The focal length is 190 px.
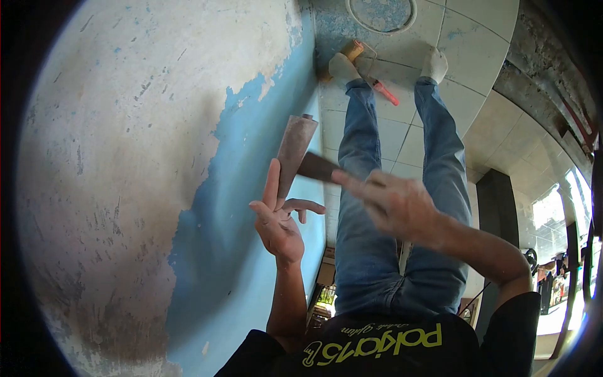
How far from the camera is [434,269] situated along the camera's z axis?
0.33 m

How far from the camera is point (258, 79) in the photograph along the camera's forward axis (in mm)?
366

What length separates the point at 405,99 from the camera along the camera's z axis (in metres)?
0.71

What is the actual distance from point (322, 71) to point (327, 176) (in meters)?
0.66

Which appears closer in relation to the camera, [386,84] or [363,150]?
[363,150]

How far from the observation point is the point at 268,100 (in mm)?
437

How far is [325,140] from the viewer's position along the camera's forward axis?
1.13 metres

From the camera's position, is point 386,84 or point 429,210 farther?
point 386,84

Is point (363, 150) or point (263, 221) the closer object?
point (263, 221)

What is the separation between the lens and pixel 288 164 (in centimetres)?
22.7

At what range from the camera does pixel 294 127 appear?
214mm

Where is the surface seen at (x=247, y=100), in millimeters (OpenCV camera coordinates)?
(-135, -194, 358)

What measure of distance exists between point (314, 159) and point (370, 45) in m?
0.63

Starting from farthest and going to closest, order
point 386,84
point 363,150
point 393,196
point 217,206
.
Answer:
1. point 386,84
2. point 363,150
3. point 217,206
4. point 393,196

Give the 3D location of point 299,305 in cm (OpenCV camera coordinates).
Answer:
(-2.2, 19.9, 30.1)

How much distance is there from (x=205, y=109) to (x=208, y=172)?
0.11 metres

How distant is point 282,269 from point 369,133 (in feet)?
1.58

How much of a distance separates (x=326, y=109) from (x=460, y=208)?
2.541 feet

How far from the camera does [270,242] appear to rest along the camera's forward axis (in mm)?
235

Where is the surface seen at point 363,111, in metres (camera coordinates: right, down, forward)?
(0.176, -0.277, 0.598)

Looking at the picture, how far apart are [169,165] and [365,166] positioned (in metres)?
0.45

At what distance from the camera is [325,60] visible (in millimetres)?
661

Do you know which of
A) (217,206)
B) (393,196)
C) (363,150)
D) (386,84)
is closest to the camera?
(393,196)
